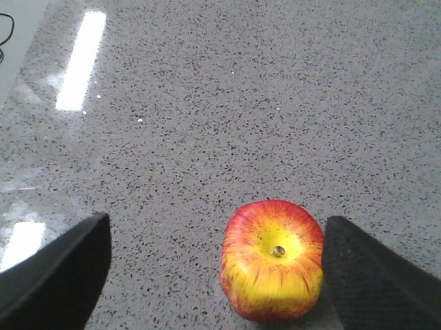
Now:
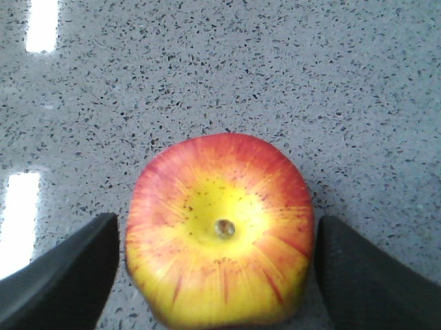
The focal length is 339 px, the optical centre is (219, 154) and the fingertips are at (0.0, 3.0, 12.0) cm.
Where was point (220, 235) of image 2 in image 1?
[277, 254]
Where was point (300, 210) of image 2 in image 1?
[319, 245]
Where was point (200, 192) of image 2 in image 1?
[266, 230]
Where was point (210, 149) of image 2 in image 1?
[272, 207]
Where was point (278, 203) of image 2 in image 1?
[308, 240]
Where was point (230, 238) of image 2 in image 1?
[282, 255]
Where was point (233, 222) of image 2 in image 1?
[284, 247]
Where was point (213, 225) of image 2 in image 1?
[273, 248]
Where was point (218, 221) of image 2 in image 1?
[275, 246]
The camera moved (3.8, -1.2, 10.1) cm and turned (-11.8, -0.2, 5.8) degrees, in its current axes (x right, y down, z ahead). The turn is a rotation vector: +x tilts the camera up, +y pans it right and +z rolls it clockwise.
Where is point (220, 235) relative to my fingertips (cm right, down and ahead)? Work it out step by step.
Same point in image 1: (277, 254)
Lens distortion: small
Corrected for the turn = (277, 254) rotated by (11.8, 0.2, -5.8) degrees = (282, 176)
Disparity in x = 282 − 220 = 62 px
Pixels from centre = 282 − 219 = 63 px
Depth = (focal length × move right − pixels from centre × move ahead) ÷ disparity = (339 × 3.8 − 63 × 10.1) ÷ 62 = (1288.2 − 636.3) ÷ 62 = 651.9 ÷ 62 = 10.5 cm
Right of the camera = (x − centre x) × depth ÷ focal length = (220 − 219) × 10.5 ÷ 339 = 0.0 cm
Down from the camera = (y − centre y) × depth ÷ focal length = (235 − 154) × 10.5 ÷ 339 = 2.5 cm
From the fingertips = (right, down, depth) − fingertips = (0.0, 2.5, 10.5) − (0.0, 3.0, 12.0) = (0.0, -0.5, -1.5) cm
Is that point where the fingertips would close? maybe
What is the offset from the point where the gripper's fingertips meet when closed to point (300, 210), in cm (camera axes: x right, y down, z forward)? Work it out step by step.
Same point in image 1: (319, 245)
Lens distortion: small
Corrected for the turn = (319, 245) rotated by (11.8, 0.2, -5.8) degrees = (322, 163)
Disparity in y = 163 − 210 = -47 px
Pixels from centre = 163 − 154 = 9 px
Depth = (focal length × move down − pixels from centre × move ahead) ÷ disparity = (339 × (-1.2) − 9 × 10.1) ÷ (-47) = (-406.8 − 90.9) ÷ (-47) = -497.7 ÷ (-47) = 10.6 cm
Right of the camera = (x − centre x) × depth ÷ focal length = (300 − 219) × 10.6 ÷ 339 = 2.5 cm
Down from the camera = (y − centre y) × depth ÷ focal length = (210 − 154) × 10.6 ÷ 339 = 1.8 cm
From the fingertips = (right, down, depth) − fingertips = (2.5, 1.8, 10.6) − (0.0, 3.0, 12.0) = (2.5, -1.2, -1.4) cm
Is that point where the fingertips would close? maybe
